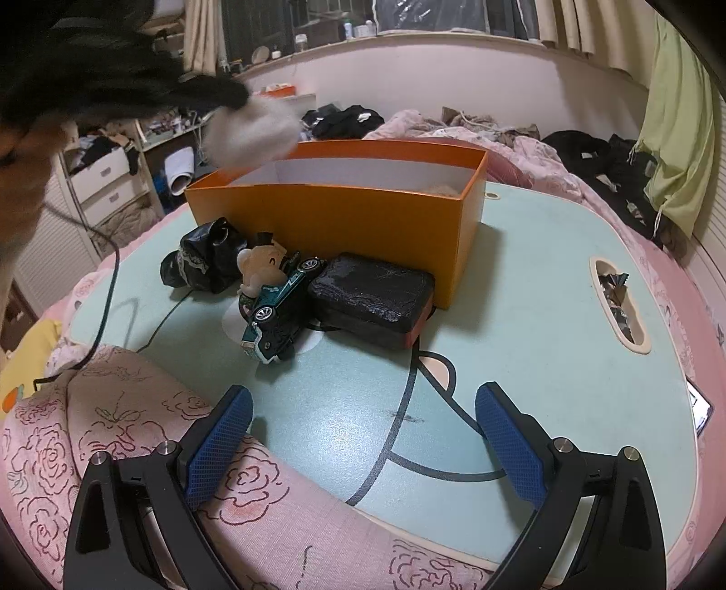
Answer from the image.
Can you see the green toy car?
Yes

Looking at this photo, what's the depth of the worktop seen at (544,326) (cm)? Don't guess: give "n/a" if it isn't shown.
Around 15.7cm

